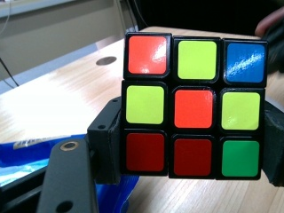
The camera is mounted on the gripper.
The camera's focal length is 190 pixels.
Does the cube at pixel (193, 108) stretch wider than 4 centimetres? yes
